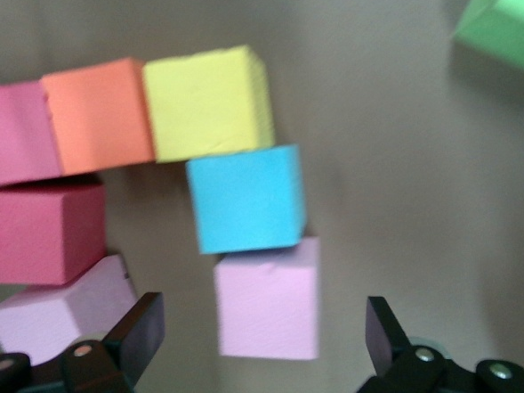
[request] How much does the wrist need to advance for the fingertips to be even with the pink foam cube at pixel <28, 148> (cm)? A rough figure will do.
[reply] Approx. 6 cm.
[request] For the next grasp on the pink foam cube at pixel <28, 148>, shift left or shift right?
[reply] Left, that's it.
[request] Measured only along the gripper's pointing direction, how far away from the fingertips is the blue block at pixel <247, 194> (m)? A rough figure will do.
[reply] 0.04 m more.
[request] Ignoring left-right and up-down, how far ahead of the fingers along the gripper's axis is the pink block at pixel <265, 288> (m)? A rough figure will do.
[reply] It's 0.04 m.
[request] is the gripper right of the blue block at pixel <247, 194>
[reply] Yes.
